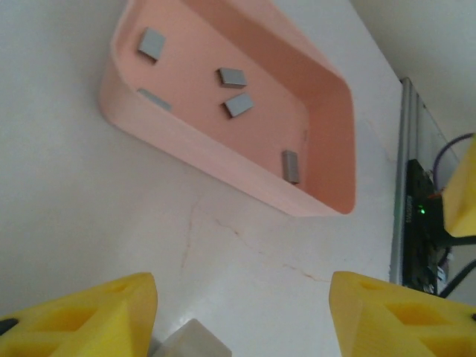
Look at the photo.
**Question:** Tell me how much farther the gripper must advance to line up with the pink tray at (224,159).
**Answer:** 73 millimeters.

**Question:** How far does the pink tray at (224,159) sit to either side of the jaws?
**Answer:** Just about 10 millimeters to the left.

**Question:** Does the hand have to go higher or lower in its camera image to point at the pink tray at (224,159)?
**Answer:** It's up.

